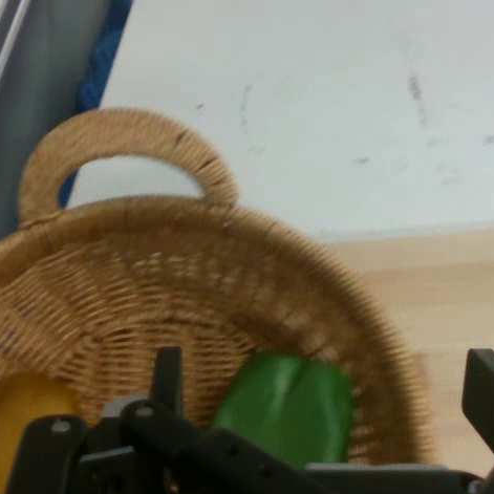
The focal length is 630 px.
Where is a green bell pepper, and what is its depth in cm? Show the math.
Location: (290, 403)
Edges: (236, 377), (349, 434)
Size in pixels = sqrt((349 - 236)^2 + (434 - 377)^2) = 127 px
Physical size: about 5.7 cm
Distance from the camera = focal length * physical size / size in pixels = 630 * 5.7 / 127 = 28.3 cm
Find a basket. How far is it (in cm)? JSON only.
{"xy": [74, 299], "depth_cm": 36.2}
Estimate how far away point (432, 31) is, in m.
0.453
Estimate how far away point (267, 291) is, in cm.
34.5
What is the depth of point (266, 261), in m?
0.331
